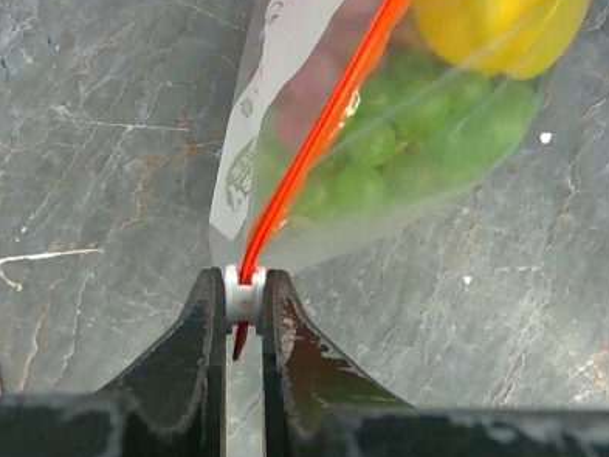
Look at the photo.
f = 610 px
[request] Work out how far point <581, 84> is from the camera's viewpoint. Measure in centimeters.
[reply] 37.3cm.
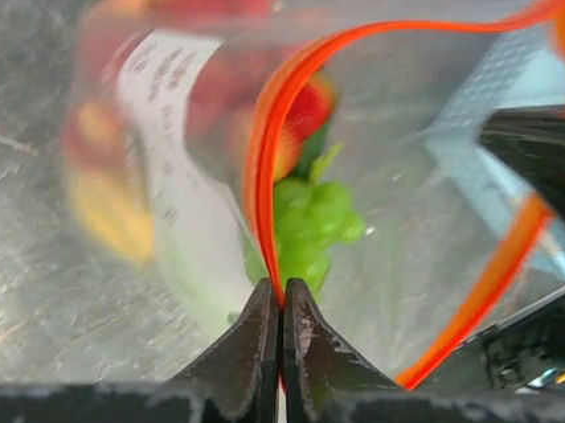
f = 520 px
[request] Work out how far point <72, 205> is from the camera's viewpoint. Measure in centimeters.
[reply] 35.7cm.
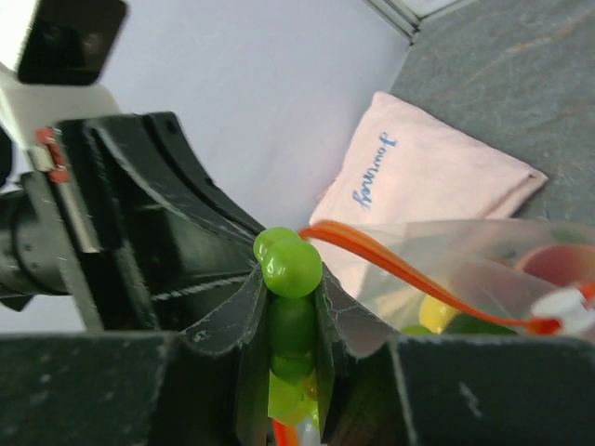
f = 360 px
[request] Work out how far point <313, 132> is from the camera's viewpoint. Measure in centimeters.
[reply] 71.2cm.
